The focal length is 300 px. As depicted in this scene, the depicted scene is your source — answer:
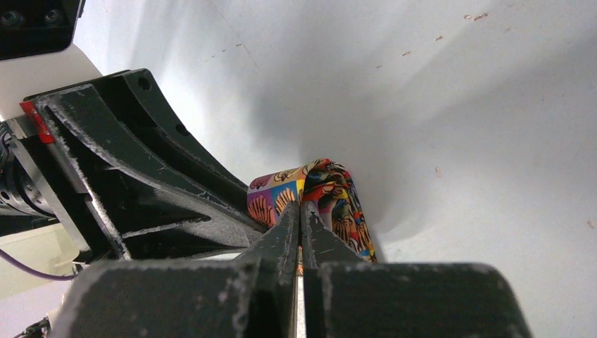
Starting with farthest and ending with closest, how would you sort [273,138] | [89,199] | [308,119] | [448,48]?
[273,138]
[308,119]
[89,199]
[448,48]

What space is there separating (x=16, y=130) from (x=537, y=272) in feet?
0.762

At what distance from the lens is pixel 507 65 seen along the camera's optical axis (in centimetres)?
11.6

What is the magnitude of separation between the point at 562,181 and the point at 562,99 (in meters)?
0.030

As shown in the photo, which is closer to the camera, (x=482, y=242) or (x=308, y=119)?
(x=482, y=242)

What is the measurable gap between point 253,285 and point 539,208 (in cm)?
12.9

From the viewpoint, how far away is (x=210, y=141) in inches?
10.69

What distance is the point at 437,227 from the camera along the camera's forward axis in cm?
14.7

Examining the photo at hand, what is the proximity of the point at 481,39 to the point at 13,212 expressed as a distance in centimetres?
27.5

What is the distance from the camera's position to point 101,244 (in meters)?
0.167

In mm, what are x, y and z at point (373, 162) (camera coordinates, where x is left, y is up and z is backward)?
(-39, 4, -164)

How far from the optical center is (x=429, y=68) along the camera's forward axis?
13.6 centimetres

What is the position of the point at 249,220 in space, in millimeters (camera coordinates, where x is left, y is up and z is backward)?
(27, -27, -160)

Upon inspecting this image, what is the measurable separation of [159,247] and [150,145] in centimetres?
5.9

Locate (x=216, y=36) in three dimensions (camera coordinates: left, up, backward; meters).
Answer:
(0.067, 0.104, -0.237)

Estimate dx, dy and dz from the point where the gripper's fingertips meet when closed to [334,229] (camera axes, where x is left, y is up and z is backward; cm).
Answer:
(-1.9, -1.5, -1.6)

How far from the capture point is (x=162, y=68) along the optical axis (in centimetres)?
30.8

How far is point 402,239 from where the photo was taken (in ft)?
0.528

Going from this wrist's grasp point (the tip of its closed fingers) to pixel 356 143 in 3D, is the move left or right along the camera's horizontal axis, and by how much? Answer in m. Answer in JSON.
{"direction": "right", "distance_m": 0.032}

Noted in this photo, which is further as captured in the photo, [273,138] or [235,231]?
[273,138]

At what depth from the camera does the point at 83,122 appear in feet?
0.445

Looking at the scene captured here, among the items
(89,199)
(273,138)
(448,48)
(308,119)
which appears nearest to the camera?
(448,48)

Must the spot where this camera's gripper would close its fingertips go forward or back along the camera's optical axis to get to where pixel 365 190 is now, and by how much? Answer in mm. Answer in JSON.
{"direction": "forward", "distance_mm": 22}

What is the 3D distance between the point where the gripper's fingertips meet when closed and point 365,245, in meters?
0.049

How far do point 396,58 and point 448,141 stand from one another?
46 mm

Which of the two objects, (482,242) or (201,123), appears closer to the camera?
(482,242)

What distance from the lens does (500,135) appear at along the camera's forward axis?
12.2cm
